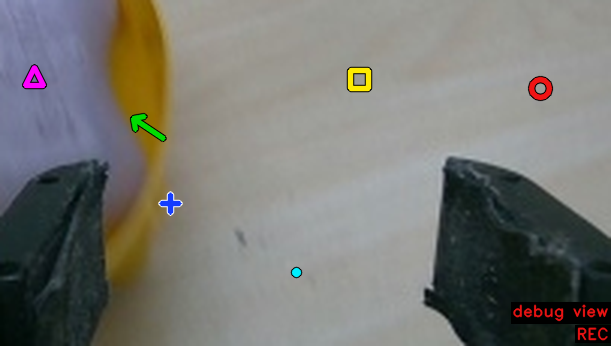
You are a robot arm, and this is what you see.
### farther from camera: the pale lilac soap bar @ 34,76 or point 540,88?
point 540,88

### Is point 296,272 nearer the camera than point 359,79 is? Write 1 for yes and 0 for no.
1

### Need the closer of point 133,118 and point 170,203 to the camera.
point 133,118

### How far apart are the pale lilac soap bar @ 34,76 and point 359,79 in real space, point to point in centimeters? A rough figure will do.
12

